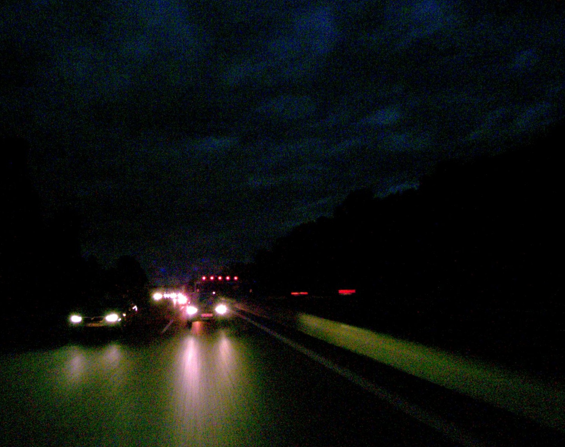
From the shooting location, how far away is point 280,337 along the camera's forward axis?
12.0 m

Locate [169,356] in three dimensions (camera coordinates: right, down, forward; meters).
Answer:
(-2.79, 3.31, 8.45)

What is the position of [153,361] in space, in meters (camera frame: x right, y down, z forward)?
(-2.97, 3.20, 7.78)

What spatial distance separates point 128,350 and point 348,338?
5.99 meters

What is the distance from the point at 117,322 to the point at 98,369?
5296mm

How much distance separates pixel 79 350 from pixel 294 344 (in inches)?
247

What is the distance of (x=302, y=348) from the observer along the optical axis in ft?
32.3

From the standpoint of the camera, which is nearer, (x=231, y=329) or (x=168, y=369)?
(x=168, y=369)

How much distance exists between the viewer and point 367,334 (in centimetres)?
818

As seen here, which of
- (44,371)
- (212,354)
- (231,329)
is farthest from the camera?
(231,329)

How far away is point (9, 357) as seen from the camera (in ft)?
25.7

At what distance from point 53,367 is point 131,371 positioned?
2090 mm

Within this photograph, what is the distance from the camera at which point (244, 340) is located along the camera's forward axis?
36.6 ft

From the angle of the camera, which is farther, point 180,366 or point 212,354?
point 212,354

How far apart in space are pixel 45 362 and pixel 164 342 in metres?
3.88

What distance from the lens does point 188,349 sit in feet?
30.8

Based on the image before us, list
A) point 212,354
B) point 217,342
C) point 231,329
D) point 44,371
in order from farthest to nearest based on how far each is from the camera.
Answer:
1. point 231,329
2. point 217,342
3. point 212,354
4. point 44,371

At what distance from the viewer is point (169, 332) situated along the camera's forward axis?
43.6ft

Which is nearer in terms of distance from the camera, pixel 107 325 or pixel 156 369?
pixel 156 369

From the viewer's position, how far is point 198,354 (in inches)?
343

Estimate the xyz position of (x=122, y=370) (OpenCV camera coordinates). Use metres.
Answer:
(-3.28, 3.01, 6.68)

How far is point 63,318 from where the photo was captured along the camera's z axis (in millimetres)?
20459

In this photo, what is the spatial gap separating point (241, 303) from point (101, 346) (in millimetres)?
20014
